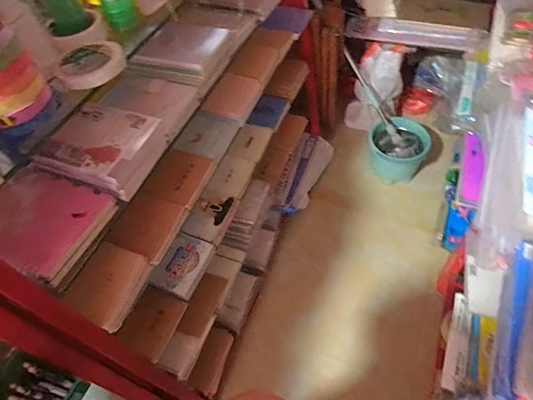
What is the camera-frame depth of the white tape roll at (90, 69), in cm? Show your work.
Edge pixels: (56, 76), (124, 53)
True span across the line of sight ≈ 11.2 cm
Apparent span = √((124 - 56)² + (76 - 53)²) = 72 px
Focal length ≈ 380 px
Distance = focal length × true span / apparent span = 380 × 11.2 / 72 = 59.1 cm
